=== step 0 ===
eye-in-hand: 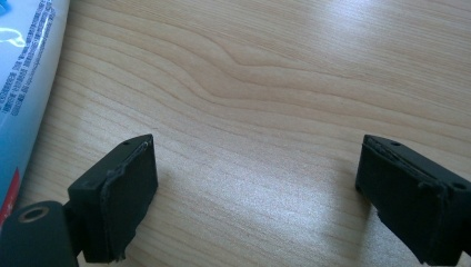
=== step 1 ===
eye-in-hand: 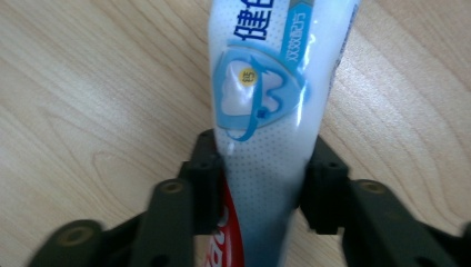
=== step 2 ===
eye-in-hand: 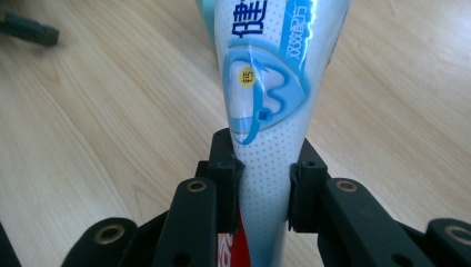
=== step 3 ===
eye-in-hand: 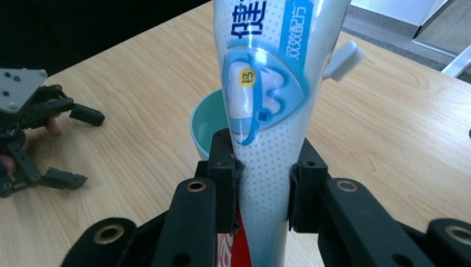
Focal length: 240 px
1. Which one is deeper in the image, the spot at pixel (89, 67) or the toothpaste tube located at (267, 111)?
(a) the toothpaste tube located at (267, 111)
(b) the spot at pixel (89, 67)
(b) the spot at pixel (89, 67)
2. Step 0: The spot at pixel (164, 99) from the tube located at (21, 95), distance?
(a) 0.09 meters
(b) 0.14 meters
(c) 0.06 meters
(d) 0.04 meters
(c) 0.06 meters
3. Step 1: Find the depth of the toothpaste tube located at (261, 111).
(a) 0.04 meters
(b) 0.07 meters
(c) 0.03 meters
(b) 0.07 meters
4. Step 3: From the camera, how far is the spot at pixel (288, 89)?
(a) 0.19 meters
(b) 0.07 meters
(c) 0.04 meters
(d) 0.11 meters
(b) 0.07 meters
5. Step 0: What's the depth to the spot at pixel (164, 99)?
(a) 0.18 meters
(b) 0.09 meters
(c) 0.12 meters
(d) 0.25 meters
(c) 0.12 meters
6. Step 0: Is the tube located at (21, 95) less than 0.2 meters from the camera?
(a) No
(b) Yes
(b) Yes
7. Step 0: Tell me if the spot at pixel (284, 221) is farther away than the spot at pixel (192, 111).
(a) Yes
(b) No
(b) No
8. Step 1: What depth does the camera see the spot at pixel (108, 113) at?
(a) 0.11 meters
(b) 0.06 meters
(a) 0.11 meters
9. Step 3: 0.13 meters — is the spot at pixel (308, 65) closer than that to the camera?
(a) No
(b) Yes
(b) Yes
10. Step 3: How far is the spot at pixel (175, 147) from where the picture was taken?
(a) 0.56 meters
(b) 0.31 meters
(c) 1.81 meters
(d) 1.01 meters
(b) 0.31 meters
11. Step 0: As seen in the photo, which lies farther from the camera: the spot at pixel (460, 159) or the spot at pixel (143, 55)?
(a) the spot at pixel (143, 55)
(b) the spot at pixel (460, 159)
(a) the spot at pixel (143, 55)
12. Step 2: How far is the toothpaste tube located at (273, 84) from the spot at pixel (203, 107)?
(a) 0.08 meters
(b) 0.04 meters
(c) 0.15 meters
(c) 0.15 meters
